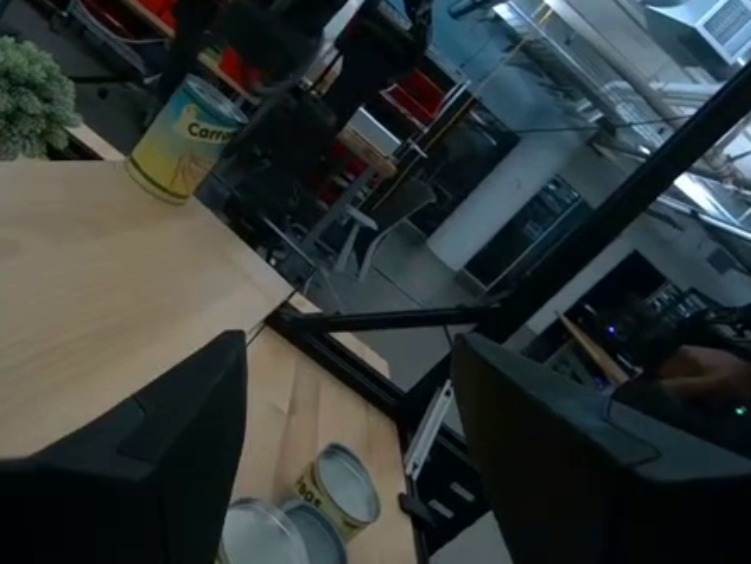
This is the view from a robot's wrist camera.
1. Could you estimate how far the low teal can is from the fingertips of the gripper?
approximately 39.0 cm
